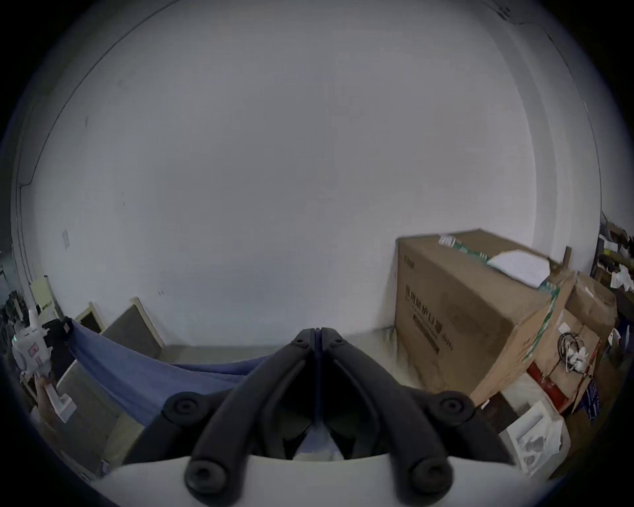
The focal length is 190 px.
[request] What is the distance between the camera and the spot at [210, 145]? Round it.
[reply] 60 cm
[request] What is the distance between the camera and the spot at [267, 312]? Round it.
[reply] 86 cm
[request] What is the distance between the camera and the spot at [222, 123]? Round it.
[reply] 57 cm
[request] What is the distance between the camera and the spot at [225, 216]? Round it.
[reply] 70 cm
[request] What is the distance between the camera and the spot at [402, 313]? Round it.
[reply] 78 cm
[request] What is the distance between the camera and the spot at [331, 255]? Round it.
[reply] 77 cm
